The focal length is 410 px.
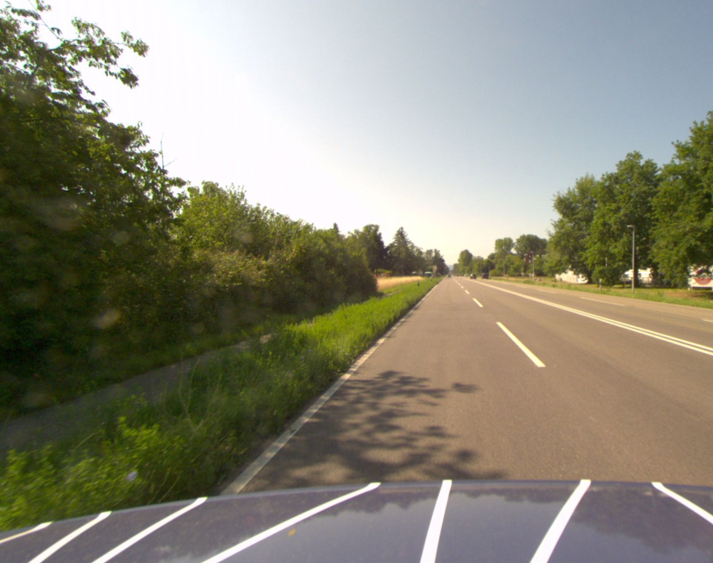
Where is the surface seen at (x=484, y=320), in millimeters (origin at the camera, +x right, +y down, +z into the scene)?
(4536, 1362, 13594)

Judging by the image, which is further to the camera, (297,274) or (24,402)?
(297,274)

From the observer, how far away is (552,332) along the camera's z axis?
33.0 ft

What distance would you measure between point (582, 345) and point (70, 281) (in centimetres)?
951

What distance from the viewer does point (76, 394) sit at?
23.3 ft

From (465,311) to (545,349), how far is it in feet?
30.1

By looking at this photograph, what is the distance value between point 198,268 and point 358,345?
25.3ft

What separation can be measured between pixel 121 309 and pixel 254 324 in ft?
12.3

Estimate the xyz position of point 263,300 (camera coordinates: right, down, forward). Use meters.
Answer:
(-3.03, 0.69, 15.69)

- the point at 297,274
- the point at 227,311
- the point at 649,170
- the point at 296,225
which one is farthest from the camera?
the point at 649,170

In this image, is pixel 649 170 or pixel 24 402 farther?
pixel 649 170

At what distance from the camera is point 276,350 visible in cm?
815

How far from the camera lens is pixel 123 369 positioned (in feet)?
29.6

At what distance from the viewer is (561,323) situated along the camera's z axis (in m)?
11.7

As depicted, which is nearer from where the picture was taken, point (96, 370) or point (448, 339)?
point (96, 370)

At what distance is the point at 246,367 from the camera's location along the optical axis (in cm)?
681

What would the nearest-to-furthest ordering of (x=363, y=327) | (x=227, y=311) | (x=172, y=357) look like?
(x=172, y=357), (x=363, y=327), (x=227, y=311)

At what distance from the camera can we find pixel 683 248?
23.5 meters

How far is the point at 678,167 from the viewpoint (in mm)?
25993

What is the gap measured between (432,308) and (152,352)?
11823mm

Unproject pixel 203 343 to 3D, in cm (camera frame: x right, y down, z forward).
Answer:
(-359, 154, 1141)

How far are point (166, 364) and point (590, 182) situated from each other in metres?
55.8

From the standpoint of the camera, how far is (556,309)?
15.7m
